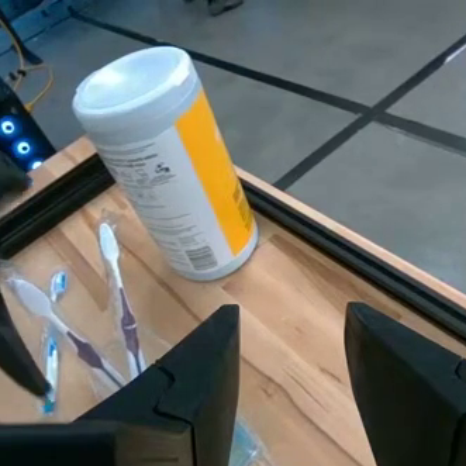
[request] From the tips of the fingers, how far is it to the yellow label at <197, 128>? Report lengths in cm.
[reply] 30.0
